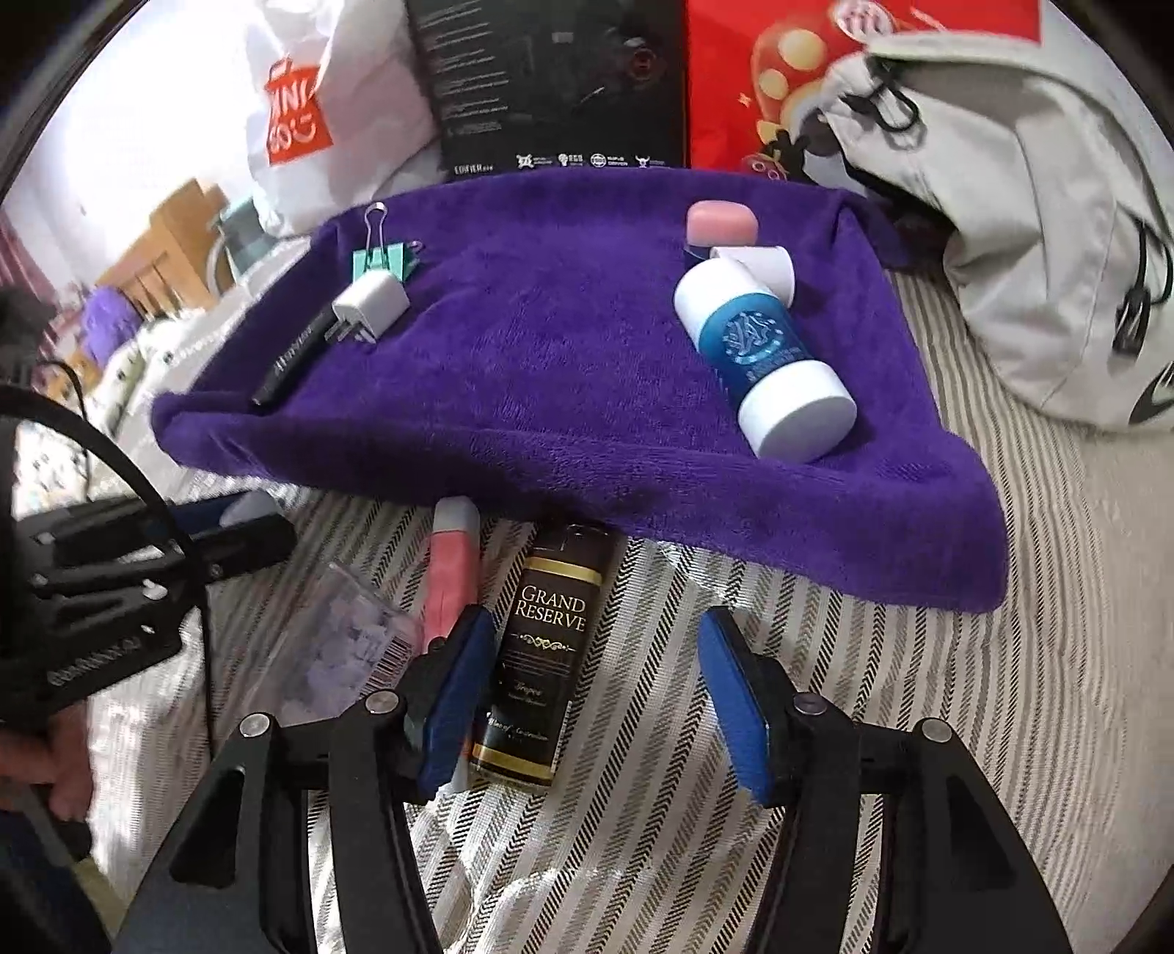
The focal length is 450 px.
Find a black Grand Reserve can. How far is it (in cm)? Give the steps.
Position in the image: (547, 646)
Edge pixels: (501, 640), (582, 662)
Apparent span = √((582 - 501)² + (662 - 640)²) = 84 px
True span ≈ 2.3 cm
Depth = focal length × true span / apparent span = 450 × 2.3 / 84 = 12.3 cm
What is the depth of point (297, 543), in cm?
15.1
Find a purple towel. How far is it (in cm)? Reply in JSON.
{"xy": [572, 383], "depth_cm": 16.8}
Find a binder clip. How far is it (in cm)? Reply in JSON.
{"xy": [376, 254], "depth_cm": 21.9}
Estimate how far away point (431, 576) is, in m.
0.125
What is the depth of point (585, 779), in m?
0.104
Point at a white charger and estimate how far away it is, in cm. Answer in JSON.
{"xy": [370, 304], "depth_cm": 18.6}
